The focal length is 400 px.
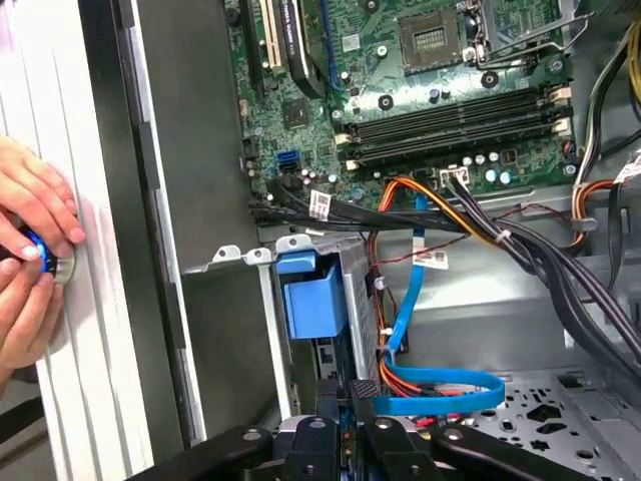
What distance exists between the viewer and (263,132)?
328mm

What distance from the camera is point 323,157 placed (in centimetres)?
31.7

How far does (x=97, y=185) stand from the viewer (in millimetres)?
397

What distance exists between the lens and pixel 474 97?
287 millimetres

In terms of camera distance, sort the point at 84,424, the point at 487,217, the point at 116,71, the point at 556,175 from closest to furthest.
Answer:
the point at 116,71 → the point at 487,217 → the point at 556,175 → the point at 84,424

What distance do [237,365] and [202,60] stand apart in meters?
0.21

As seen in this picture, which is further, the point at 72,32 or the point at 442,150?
the point at 72,32

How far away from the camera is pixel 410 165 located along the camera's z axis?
0.30 m

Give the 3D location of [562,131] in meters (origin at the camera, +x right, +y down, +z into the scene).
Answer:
(0.170, -0.079, 0.274)

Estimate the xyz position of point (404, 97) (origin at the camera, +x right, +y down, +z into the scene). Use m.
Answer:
(0.065, -0.111, 0.300)

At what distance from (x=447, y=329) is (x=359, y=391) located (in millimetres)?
192

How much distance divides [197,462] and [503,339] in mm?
278

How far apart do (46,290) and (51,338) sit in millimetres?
79

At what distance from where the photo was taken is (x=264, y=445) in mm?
104

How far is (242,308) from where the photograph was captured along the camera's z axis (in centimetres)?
29.8

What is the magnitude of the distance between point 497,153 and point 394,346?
6.07 inches

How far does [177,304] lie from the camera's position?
0.19 meters

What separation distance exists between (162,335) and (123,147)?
0.09 m

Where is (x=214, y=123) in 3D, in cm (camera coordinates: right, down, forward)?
(-7.3, -8.6, 28.2)

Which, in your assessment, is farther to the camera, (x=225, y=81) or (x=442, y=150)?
(x=225, y=81)

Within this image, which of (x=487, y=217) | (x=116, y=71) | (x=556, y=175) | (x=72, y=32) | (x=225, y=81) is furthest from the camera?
(x=72, y=32)

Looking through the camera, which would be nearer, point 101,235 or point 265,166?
point 265,166

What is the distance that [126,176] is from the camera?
183 mm
